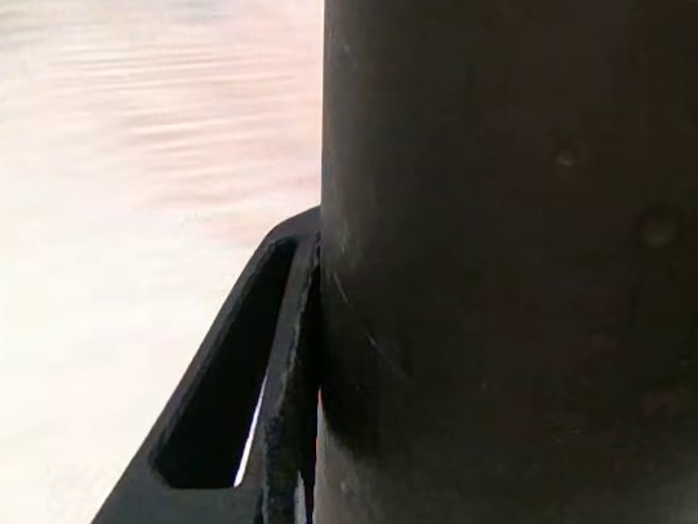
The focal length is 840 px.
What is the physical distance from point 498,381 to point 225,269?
307 mm

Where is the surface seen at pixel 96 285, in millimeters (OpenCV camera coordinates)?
(-103, 10, 369)

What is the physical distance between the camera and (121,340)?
342 millimetres

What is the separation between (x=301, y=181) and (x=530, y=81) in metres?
0.39

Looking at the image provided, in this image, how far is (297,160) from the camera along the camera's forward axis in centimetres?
46.5

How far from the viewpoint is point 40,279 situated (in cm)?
37.0

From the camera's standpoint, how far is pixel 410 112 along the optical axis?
73 mm

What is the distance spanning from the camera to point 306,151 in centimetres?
47.3

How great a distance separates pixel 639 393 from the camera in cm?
7.8

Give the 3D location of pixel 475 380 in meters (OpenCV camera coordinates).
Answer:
(0.013, 0.012, 0.082)

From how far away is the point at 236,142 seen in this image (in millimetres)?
476

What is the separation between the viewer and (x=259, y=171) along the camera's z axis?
17.79 inches

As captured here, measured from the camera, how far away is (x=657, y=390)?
0.256 ft

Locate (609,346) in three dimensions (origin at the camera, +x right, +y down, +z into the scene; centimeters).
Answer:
(2.4, 0.8, 7.4)

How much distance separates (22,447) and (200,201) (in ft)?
0.53
